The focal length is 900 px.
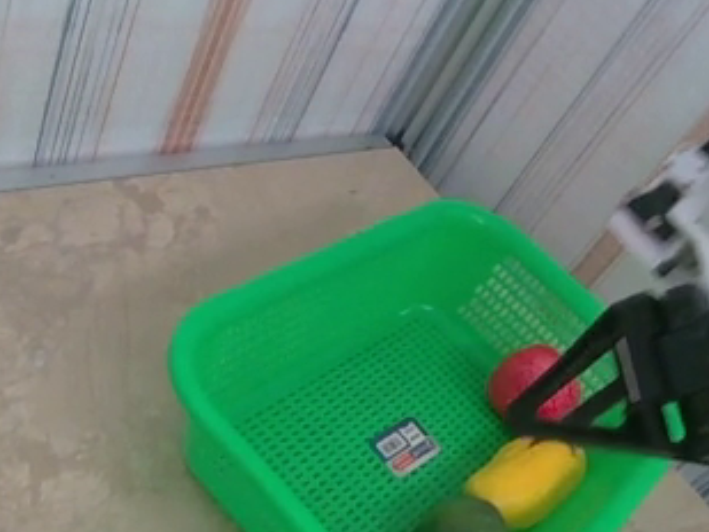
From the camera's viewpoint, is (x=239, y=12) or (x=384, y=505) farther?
(x=239, y=12)

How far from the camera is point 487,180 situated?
963 mm

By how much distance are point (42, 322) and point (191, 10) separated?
0.28 meters

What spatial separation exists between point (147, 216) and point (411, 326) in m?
0.24

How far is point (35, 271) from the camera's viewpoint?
62.5cm

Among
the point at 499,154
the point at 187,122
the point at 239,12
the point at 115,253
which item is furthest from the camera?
the point at 499,154

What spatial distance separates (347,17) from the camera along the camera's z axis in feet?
2.75

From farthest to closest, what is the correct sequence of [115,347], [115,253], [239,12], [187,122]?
[187,122] > [239,12] > [115,253] > [115,347]

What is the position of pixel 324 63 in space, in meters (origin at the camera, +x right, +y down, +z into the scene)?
(-0.030, -0.193, 0.869)

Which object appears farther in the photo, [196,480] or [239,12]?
[239,12]

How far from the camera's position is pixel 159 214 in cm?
72.8

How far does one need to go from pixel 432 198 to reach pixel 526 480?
387 millimetres

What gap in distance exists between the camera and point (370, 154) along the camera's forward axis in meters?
0.94

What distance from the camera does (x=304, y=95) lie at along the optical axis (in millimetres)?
884

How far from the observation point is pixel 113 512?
1.708ft

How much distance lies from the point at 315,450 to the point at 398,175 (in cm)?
39.4

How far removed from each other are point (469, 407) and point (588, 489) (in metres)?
0.12

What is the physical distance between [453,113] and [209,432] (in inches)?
23.19

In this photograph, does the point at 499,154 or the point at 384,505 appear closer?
the point at 384,505

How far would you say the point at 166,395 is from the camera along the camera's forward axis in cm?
60.0

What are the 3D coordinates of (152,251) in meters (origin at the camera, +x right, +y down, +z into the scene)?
(-0.158, -0.011, 0.694)

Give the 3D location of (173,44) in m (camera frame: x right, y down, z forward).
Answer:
(-0.148, -0.180, 0.732)

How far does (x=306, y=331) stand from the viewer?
0.64m
